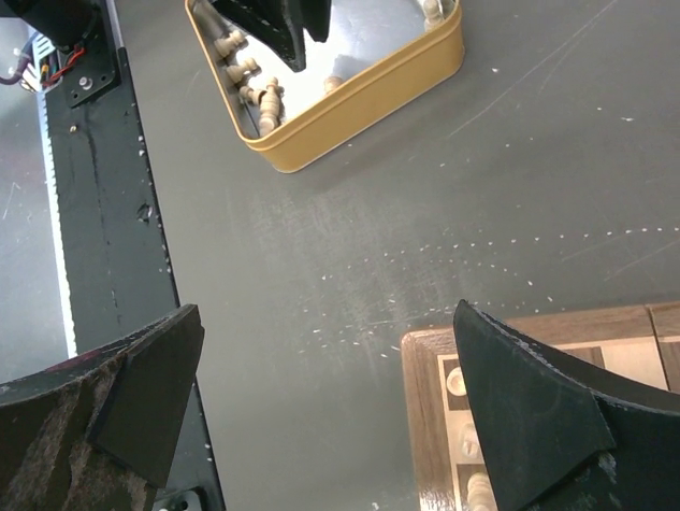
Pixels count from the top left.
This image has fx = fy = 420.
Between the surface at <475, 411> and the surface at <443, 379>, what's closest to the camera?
The surface at <475, 411>.

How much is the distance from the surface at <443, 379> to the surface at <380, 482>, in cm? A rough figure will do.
9 cm.

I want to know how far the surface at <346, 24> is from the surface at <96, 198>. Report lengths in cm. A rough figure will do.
30 cm.

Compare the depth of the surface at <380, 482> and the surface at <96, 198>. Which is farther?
The surface at <96, 198>.

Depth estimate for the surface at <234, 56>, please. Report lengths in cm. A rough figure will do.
40 cm.

